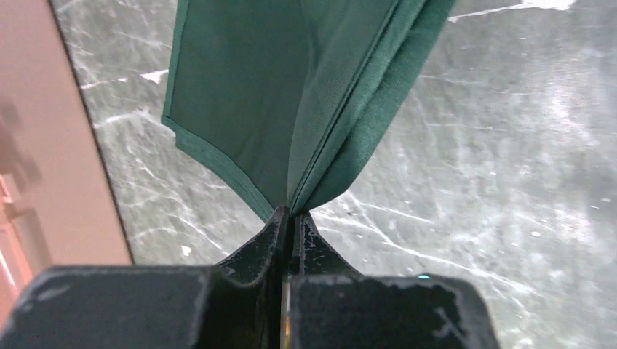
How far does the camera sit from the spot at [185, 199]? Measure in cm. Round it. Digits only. 31
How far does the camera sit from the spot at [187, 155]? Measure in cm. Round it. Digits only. 30
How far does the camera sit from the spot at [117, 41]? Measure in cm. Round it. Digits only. 28
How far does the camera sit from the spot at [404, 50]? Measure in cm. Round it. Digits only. 15
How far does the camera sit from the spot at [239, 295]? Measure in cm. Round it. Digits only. 4
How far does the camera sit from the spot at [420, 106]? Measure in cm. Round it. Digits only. 22
